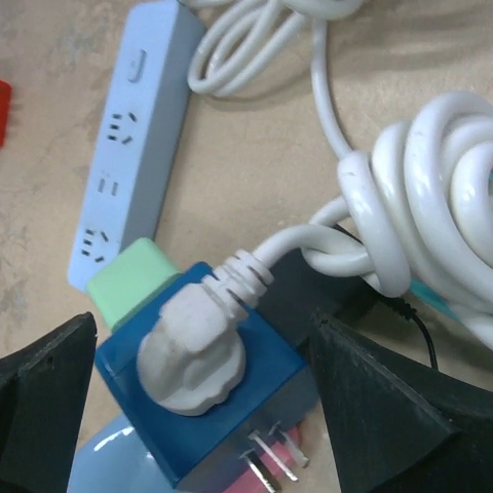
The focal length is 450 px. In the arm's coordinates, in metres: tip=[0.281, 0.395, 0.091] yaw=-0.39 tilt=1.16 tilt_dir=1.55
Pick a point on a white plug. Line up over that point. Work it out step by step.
White plug: at (192, 351)
Where the gripper would land: (202, 331)
Gap right in the picture ≈ 0.015 m (measured in the arm's xy plane; from this camera angle, the point appears left of the landing spot)
Gap up in the picture ≈ -0.007 m
Picture right, in the arm's axes = (cos(yaw), sin(yaw)) = (cos(-0.39), sin(-0.39)) = (0.925, -0.380)
Picture up, in the arm's axes = (-sin(yaw), cos(yaw)) = (0.380, 0.925)
Move = gap right × picture right + gap up × picture up = 0.015 × (0.925, -0.380) + (-0.007) × (0.380, 0.925) = (0.011, -0.012) m
New position = tip + move = (0.281, 0.395) + (0.011, -0.012) = (0.292, 0.383) m
Distance to move = √(0.011² + (-0.012)²) = 0.016 m
Lined up before moving (within 0.02 m)? 0.016 < 0.02, so yes
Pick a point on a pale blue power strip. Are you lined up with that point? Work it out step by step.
Pale blue power strip: at (147, 100)
Where the gripper would land: (202, 331)
Gap right in the picture ≈ -0.069 m
Gap up in the picture ≈ 0.128 m
Picture right, in the arm's axes = (cos(yaw), sin(yaw)) = (cos(-0.39), sin(-0.39)) = (0.925, -0.380)
Picture up, in the arm's axes = (-sin(yaw), cos(yaw)) = (0.380, 0.925)
Move = gap right × picture right + gap up × picture up = -0.069 × (0.925, -0.380) + 0.128 × (0.380, 0.925) = (-0.015, 0.145) m
New position = tip + move = (0.281, 0.395) + (-0.015, 0.145) = (0.266, 0.540) m
Distance to move = √((-0.015)² + 0.145²) = 0.146 m
Lined up (within 0.02 m)? 0.146 ≥ 0.02, so no
